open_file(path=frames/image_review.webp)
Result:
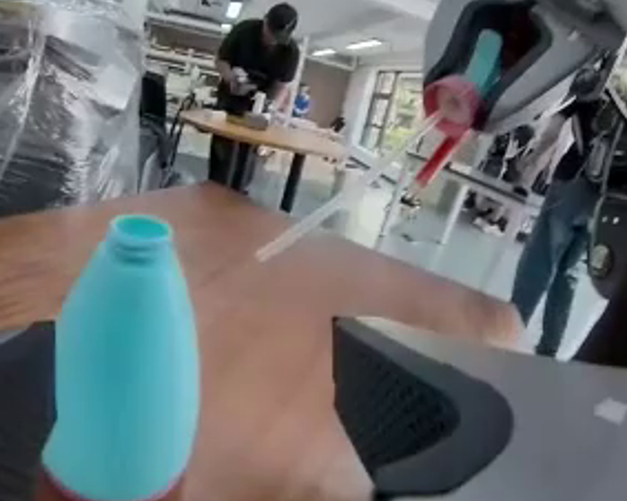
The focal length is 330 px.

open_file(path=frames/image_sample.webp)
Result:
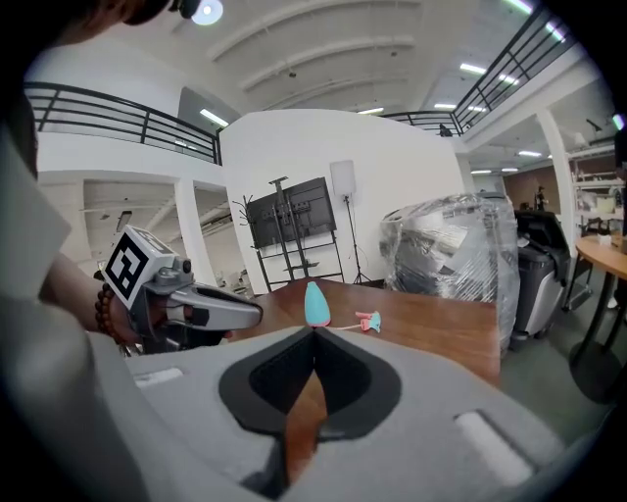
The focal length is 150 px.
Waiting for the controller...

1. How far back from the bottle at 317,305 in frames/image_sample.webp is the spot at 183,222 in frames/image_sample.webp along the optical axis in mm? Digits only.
1204
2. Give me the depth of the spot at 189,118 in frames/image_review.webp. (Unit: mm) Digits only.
1432
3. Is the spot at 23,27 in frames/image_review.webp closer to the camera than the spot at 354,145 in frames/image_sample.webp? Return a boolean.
true
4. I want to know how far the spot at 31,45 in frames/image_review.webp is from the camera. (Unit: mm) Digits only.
273
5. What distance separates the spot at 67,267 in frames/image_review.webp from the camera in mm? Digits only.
270
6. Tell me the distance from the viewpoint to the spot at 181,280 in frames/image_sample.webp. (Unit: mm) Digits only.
143
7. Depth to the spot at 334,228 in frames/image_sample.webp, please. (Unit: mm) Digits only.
1740
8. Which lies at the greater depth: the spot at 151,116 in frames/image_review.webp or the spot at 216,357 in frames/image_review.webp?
spot at 151,116 in frames/image_review.webp
